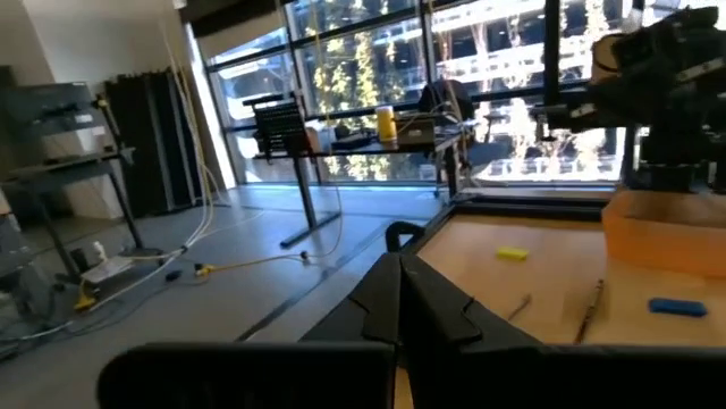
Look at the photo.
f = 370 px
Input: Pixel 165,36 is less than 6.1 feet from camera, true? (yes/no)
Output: no
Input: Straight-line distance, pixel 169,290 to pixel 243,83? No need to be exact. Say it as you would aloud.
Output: nine feet
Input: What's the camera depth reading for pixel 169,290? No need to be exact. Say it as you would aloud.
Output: nine feet
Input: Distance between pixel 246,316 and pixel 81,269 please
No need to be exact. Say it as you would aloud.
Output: six feet
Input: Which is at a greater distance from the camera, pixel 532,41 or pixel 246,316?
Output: pixel 532,41
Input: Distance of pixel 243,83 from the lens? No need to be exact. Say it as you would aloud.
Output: fifteen feet
